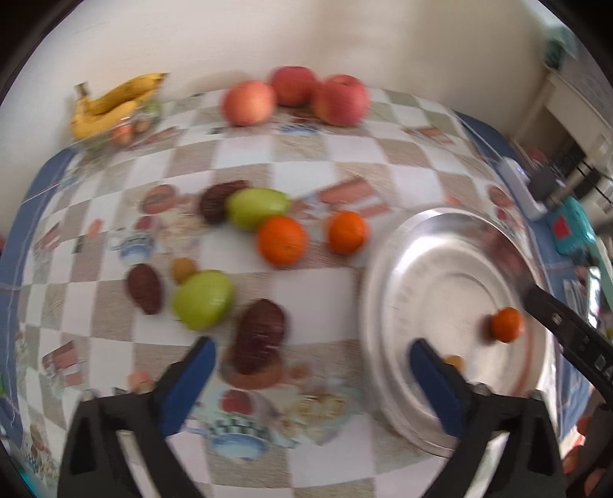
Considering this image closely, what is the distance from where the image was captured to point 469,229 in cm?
20.9

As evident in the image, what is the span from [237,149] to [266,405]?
0.270 metres

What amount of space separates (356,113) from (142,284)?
308 mm

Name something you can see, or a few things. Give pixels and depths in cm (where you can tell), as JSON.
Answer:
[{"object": "small brown fruit", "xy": [454, 361]}, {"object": "steel bowl", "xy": [428, 238], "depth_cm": 20.9}, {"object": "dark brown fruit", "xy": [261, 335], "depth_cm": 14.9}]

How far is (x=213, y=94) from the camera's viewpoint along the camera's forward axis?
0.318 meters

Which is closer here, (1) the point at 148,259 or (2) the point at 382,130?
(1) the point at 148,259

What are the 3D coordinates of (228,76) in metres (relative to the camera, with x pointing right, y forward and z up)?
(-0.154, 0.309, 0.361)

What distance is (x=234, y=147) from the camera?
0.249m

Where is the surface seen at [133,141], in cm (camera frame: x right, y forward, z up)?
(-29.8, 26.7, 21.6)

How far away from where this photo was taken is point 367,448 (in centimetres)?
14.3

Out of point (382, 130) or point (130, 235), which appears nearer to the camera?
point (130, 235)

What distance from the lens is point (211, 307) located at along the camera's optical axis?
0.153 meters

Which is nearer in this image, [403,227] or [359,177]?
[403,227]

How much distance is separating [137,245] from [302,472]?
26.0 cm

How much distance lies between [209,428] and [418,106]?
1.794ft

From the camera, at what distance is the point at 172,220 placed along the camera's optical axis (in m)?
0.210

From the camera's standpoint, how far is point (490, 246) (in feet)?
0.686

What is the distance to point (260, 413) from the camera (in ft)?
0.495
